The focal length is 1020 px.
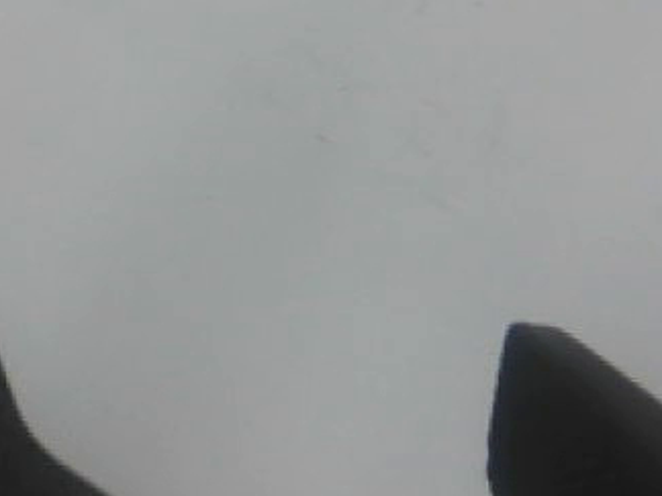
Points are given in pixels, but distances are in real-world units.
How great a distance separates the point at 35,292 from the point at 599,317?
221 millimetres

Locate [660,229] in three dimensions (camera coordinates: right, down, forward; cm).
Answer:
(13.4, -0.9, 44.1)

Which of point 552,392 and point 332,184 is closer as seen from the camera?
point 552,392

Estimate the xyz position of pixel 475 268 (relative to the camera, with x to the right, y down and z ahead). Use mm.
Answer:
(57, 8, 422)

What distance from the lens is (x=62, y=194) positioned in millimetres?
407

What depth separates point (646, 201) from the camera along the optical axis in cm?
44.4

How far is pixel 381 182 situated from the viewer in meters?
0.43

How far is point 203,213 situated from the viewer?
16.27 inches

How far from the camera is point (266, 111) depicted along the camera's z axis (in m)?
0.43

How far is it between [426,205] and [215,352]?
10.7 centimetres

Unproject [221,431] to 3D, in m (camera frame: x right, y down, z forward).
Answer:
(-0.041, 0.068, 0.386)

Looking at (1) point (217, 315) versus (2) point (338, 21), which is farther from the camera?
(2) point (338, 21)

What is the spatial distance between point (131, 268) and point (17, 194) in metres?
0.06

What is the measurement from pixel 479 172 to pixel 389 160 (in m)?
0.04

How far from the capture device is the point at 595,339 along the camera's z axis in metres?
0.42

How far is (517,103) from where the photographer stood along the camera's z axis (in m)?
0.45

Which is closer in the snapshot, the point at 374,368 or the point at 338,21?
the point at 374,368

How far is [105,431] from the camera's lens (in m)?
0.38

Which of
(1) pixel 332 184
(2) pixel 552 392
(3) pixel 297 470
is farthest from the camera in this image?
(1) pixel 332 184

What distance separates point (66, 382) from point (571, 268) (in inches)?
8.05

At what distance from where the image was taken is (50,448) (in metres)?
0.38

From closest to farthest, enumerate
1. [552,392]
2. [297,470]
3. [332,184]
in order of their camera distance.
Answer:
[552,392], [297,470], [332,184]

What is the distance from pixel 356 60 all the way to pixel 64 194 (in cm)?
14.0
